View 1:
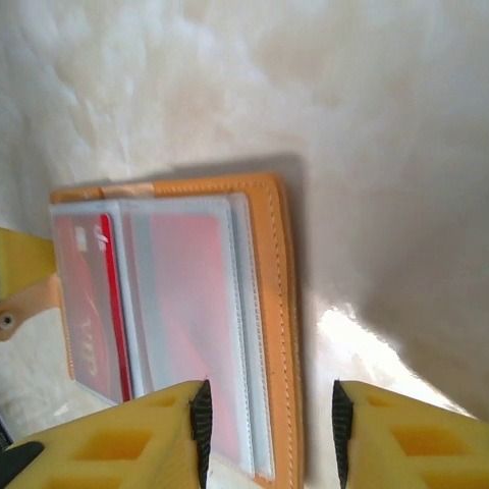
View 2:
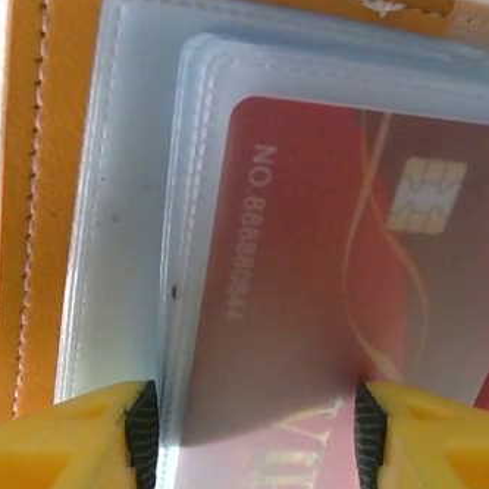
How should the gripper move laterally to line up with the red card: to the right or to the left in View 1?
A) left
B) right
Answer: A) left
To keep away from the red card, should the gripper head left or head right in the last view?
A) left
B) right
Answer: A) left
